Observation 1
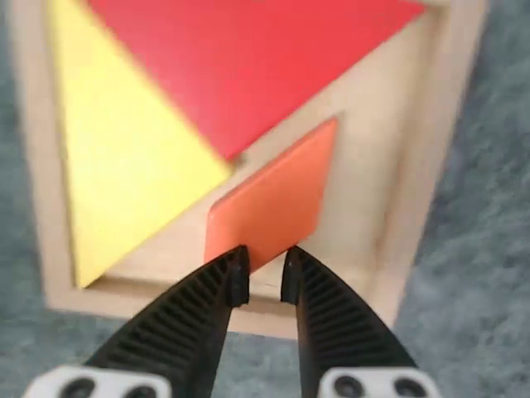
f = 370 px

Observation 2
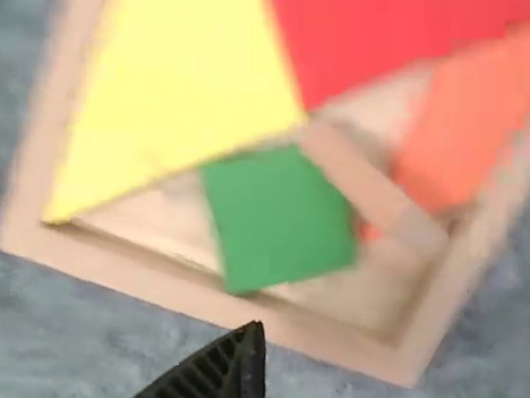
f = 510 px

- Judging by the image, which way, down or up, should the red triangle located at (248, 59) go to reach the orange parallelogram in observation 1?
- Down.
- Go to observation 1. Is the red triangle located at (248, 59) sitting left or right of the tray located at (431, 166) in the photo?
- Left.
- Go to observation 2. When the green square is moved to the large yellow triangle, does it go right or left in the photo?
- Left.
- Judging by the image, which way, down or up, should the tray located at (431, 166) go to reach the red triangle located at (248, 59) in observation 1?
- Up.
